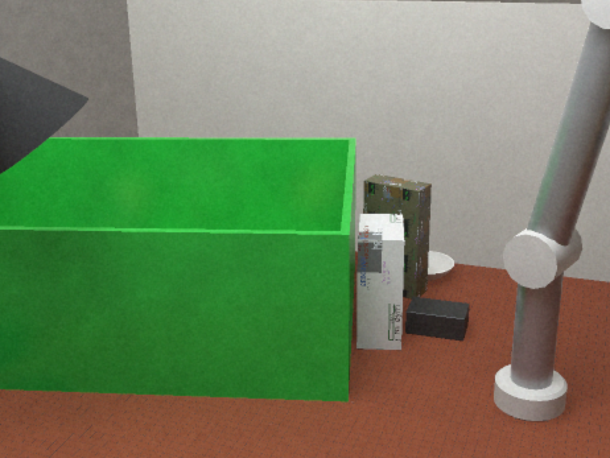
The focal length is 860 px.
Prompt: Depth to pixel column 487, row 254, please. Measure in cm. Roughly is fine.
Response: 173 centimeters

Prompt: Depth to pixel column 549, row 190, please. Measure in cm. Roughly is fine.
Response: 92 centimeters

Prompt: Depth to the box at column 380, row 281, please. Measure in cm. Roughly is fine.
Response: 114 centimeters

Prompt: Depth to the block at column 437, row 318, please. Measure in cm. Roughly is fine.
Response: 119 centimeters

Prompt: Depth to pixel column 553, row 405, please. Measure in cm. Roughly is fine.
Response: 101 centimeters

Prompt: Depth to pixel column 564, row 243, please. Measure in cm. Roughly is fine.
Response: 95 centimeters

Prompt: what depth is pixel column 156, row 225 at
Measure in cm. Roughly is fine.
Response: 141 centimeters

